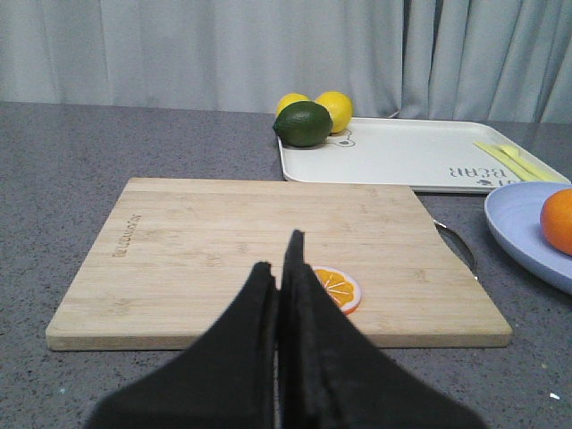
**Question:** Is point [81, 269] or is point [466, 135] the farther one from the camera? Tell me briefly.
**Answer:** Point [466, 135], I'd say.

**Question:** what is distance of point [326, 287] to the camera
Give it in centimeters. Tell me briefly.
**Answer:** Somewhere near 34.7 centimetres.

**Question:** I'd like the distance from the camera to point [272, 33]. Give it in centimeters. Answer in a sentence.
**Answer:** It's about 75.0 centimetres away.

